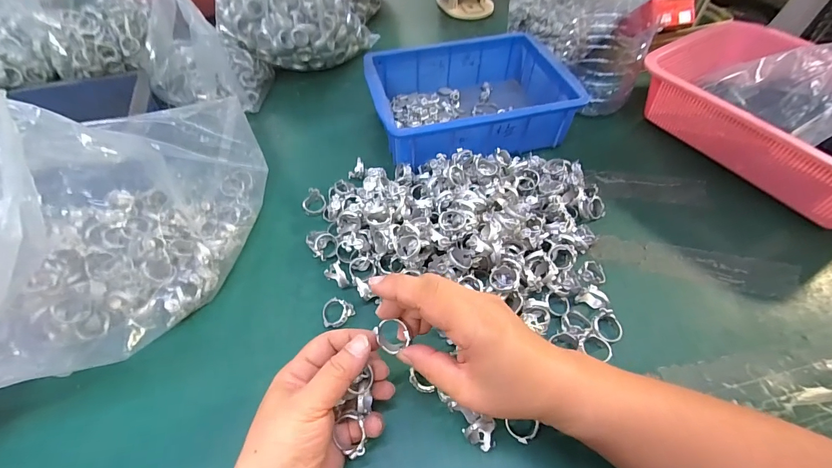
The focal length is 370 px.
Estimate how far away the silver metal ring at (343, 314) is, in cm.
33.8
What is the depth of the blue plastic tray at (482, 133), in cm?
48.6
